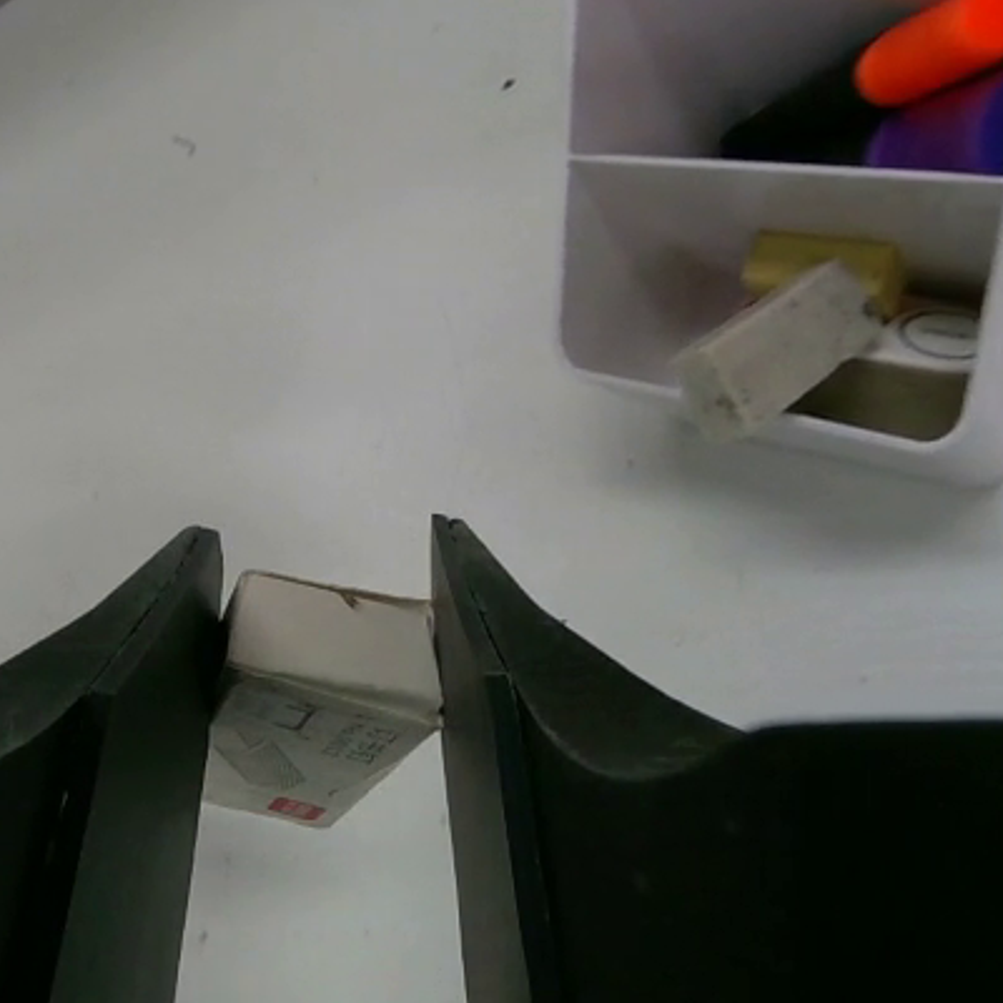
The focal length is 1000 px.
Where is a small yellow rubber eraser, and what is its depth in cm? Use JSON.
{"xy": [778, 257], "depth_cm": 23.6}
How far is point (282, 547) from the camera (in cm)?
39.2
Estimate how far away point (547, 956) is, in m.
0.07
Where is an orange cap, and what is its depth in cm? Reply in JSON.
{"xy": [979, 26], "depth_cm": 18.5}
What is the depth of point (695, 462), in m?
0.29
